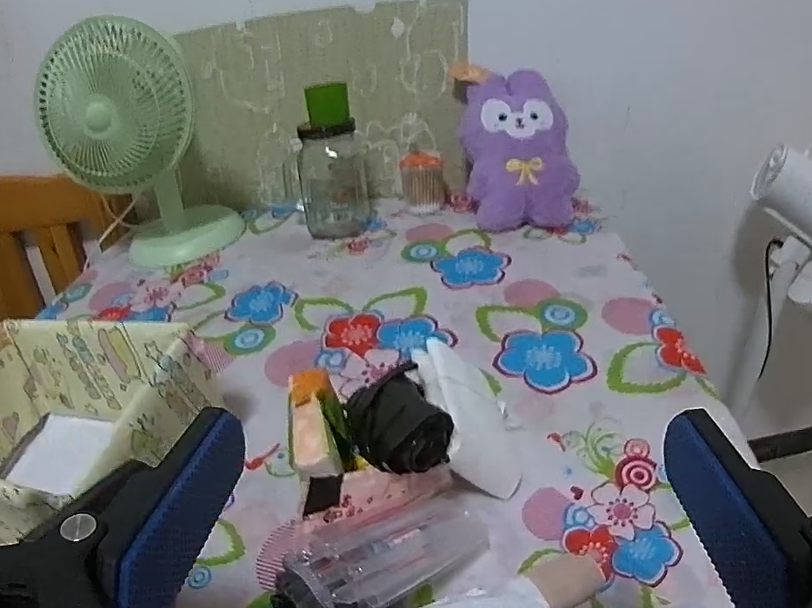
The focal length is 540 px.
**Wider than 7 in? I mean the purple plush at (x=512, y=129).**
nope

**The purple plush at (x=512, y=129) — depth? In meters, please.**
0.643

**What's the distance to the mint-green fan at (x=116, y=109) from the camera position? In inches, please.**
19.3

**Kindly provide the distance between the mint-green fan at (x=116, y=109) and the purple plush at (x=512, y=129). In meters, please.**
0.470

